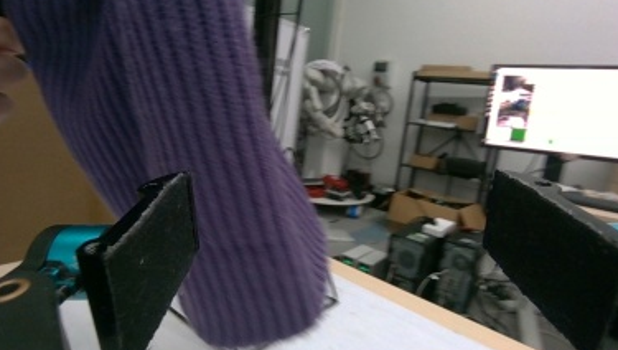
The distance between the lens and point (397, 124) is 3.5 m.
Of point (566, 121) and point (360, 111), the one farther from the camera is point (360, 111).
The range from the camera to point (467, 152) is 3.2 m.
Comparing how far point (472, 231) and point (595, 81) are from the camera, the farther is point (472, 231).
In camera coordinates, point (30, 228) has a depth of 1.6 m.
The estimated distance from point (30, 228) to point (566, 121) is 2.4 m.
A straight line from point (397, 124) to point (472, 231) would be 1.8 m long.
